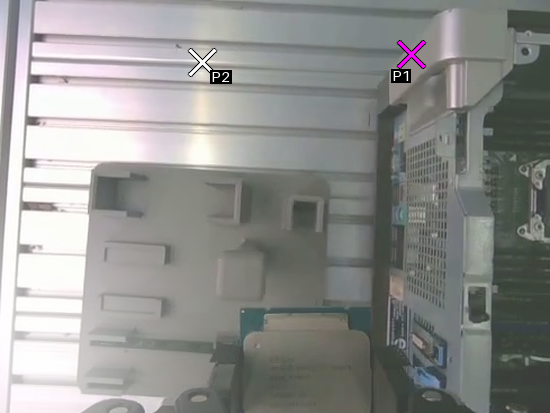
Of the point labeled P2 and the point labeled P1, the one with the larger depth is the point labeled P2.
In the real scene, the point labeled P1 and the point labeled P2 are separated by 200 mm, point to point.
